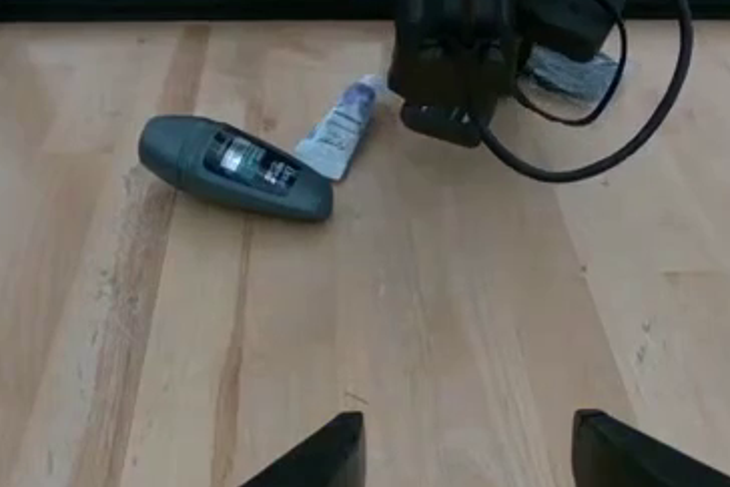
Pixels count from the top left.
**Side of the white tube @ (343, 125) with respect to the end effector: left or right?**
Left

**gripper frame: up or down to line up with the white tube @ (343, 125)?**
Up

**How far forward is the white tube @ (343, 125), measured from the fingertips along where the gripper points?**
~351 mm

